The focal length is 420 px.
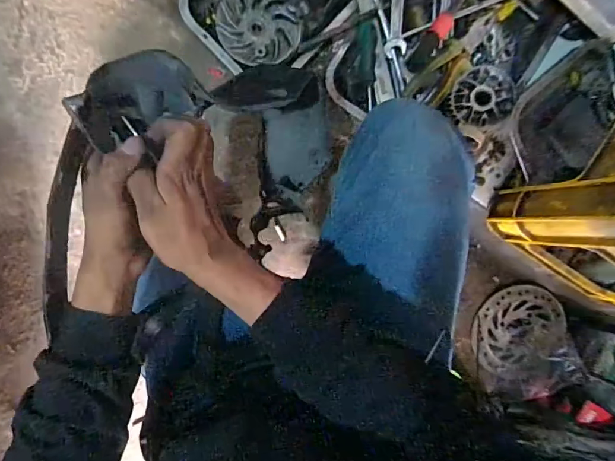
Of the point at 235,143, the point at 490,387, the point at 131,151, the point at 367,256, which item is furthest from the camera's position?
the point at 490,387

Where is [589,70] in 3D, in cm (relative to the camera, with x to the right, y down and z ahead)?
(38.5, -21.6, 64.8)

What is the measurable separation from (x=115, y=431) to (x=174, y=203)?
0.716 ft

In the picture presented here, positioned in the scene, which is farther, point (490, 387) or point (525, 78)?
point (490, 387)

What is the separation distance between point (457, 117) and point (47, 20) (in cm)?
68.0

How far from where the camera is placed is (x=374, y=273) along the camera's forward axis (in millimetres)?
510

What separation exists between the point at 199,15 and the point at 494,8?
1.341ft

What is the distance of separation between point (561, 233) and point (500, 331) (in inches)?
12.98

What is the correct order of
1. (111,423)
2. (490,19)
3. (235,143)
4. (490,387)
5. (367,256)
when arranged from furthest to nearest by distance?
(490,387), (235,143), (490,19), (367,256), (111,423)

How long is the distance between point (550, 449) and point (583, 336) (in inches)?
8.61

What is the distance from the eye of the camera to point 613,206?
0.484 meters

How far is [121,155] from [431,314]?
0.370m

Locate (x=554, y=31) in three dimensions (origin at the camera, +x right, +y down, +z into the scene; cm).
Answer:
(34.5, -27.7, 66.5)

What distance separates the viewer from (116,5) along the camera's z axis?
710mm

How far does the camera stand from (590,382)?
0.758 meters

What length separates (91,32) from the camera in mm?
708

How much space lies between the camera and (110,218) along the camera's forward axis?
313 mm

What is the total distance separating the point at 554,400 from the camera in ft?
2.565

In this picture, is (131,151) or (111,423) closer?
(131,151)

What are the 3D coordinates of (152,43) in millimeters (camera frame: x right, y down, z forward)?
(-277, -323, 741)

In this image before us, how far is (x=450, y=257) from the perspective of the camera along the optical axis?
517mm

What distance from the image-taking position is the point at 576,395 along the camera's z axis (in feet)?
2.507
